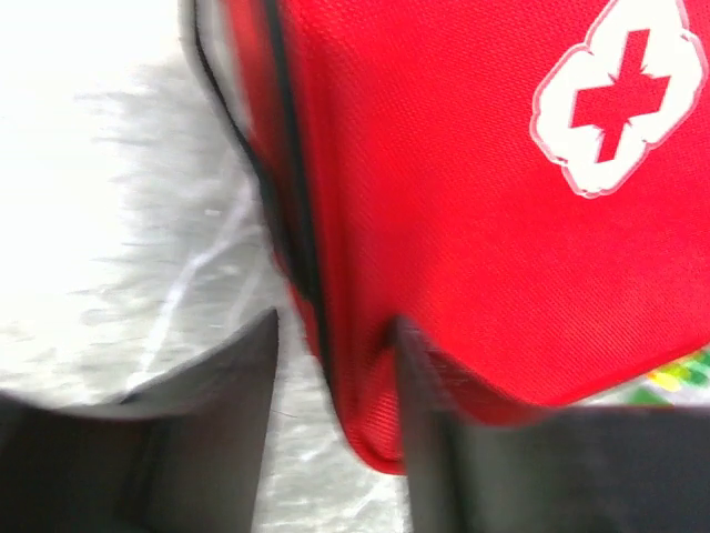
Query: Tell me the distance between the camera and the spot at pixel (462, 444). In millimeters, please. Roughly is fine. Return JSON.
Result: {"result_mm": 45}
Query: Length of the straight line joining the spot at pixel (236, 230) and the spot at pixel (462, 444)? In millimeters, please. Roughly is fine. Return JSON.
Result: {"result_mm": 173}
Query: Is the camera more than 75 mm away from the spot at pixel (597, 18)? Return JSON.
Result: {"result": true}
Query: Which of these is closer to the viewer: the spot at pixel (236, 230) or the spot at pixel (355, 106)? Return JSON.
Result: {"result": "spot at pixel (355, 106)"}
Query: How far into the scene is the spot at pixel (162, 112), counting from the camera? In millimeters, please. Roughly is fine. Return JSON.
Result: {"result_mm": 172}
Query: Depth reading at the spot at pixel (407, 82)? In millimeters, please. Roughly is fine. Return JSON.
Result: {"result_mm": 108}
